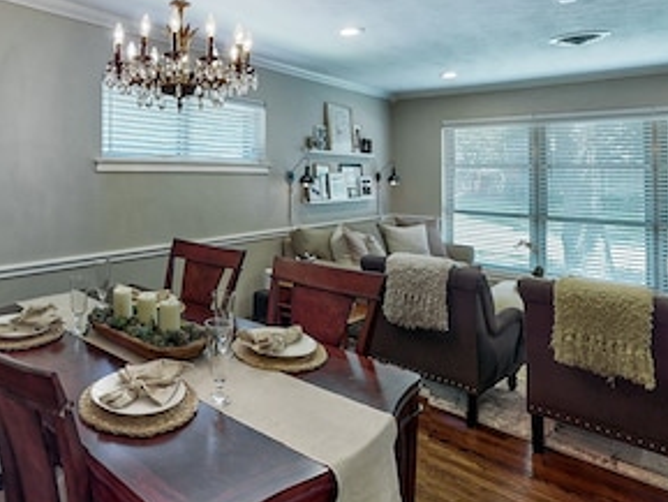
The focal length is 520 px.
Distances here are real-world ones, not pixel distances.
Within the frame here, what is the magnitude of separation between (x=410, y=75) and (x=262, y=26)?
2202mm

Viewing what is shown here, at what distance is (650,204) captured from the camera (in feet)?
17.2

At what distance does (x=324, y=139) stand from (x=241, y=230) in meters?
1.43

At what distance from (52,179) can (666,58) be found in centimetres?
503

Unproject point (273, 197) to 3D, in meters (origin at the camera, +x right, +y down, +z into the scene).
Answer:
(-0.59, -0.54, 4.73)

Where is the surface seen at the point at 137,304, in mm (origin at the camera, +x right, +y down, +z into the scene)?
(-788, 189, 2045)

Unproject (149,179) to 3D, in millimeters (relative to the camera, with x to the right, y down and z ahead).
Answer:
(-1340, -538, 3563)

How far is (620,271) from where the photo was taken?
5.54 metres

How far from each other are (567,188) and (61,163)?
488 cm

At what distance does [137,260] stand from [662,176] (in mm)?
4800

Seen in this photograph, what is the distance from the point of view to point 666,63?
4770mm

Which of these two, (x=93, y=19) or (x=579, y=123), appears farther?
(x=579, y=123)

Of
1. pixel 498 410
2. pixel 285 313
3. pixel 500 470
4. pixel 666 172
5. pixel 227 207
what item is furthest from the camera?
pixel 666 172

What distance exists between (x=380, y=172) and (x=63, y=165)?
13.3ft

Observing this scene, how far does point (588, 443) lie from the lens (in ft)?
10.2

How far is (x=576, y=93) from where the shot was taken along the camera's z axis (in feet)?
17.7

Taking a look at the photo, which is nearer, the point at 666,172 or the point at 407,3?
the point at 407,3

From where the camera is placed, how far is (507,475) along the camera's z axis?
2792 mm

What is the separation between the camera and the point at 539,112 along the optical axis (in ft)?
18.3

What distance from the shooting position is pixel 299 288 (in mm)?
2234

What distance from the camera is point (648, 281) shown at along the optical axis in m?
5.39

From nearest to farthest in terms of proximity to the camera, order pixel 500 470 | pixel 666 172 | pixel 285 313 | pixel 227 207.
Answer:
1. pixel 285 313
2. pixel 500 470
3. pixel 227 207
4. pixel 666 172

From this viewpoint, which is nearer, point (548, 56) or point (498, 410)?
point (498, 410)
